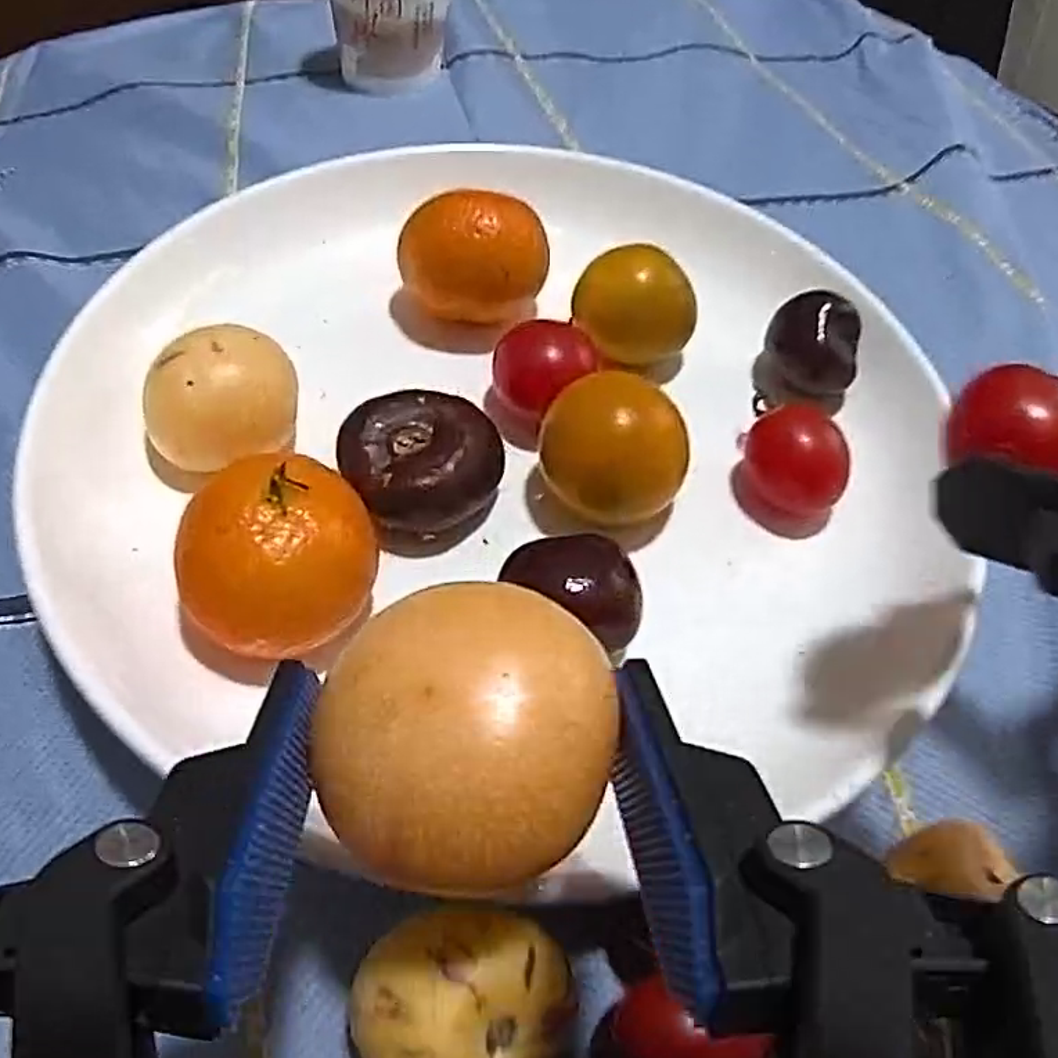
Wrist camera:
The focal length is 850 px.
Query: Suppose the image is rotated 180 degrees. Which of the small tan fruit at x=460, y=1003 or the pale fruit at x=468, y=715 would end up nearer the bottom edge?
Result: the pale fruit
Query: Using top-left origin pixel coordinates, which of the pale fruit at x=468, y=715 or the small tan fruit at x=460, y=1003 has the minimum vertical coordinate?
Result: the pale fruit
